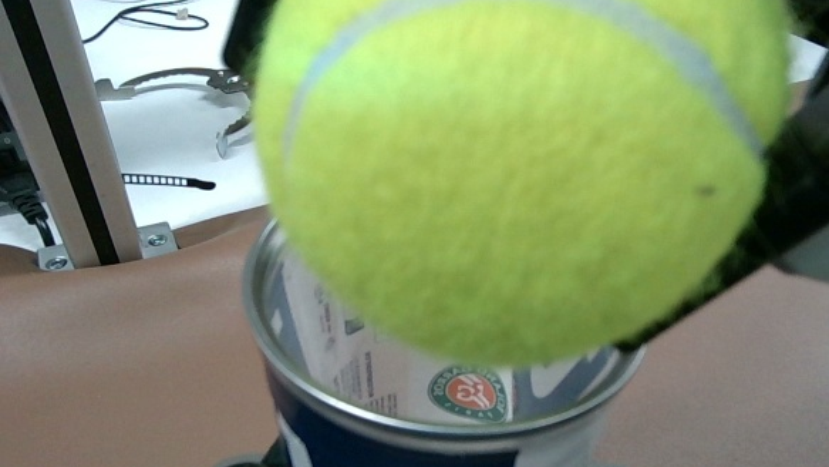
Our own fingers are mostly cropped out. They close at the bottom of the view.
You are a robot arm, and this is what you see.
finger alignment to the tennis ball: right by 17 mm; up by 86 mm
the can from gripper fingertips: 86 mm
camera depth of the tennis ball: 59 mm
